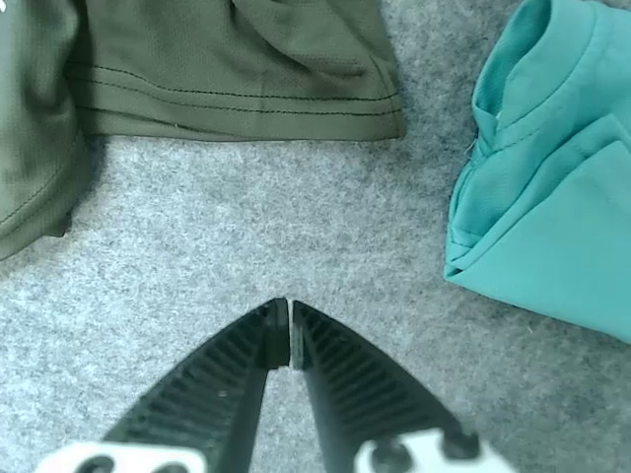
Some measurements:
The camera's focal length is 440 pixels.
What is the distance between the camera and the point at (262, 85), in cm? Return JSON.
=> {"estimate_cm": 18.9}
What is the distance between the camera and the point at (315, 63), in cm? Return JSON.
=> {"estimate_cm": 17.8}
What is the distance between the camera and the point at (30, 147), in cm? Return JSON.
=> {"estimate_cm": 17.7}
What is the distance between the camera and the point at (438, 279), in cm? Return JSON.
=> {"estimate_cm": 22.1}
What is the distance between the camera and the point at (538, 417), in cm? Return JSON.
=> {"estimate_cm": 24.0}
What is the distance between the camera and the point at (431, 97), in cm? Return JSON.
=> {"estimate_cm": 19.9}
